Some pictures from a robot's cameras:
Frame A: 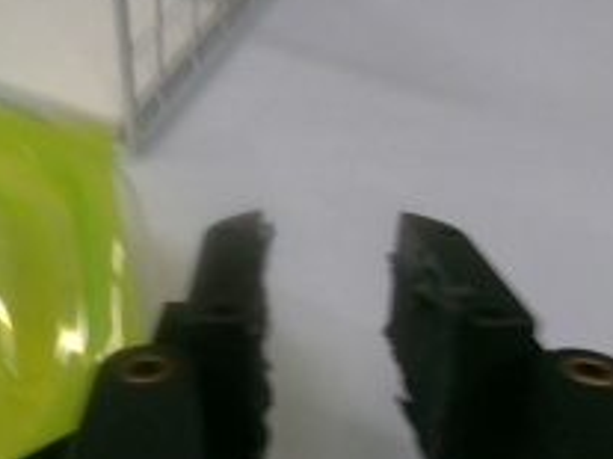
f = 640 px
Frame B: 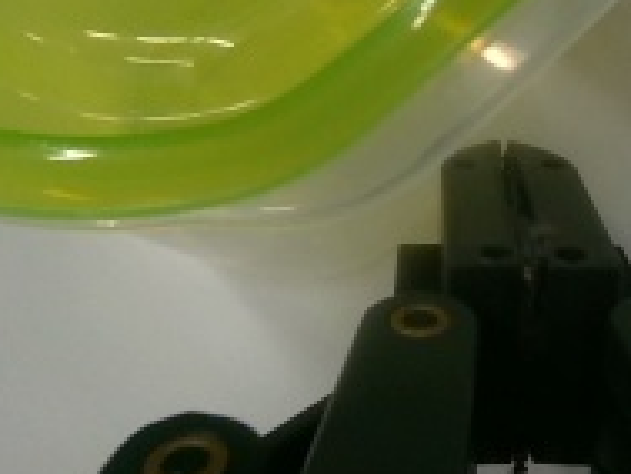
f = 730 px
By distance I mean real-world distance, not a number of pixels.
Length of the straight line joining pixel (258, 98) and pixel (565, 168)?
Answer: 0.052m.
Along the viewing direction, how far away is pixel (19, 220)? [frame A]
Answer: 0.132m.
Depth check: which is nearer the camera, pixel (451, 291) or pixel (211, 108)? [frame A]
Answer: Pixel (451, 291).
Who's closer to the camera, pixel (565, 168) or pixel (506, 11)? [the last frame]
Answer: Pixel (565, 168).
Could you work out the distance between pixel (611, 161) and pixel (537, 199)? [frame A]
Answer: 0.040m.
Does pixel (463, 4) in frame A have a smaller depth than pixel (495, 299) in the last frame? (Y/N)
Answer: N.
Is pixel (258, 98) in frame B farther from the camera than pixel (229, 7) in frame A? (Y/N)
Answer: N.
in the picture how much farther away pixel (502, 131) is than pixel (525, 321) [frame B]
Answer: 0.033m.
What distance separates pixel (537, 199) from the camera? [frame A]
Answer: 0.224m.
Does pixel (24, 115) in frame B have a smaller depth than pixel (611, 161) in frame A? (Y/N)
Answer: Y.
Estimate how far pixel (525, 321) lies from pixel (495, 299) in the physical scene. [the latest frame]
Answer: 0.004m.
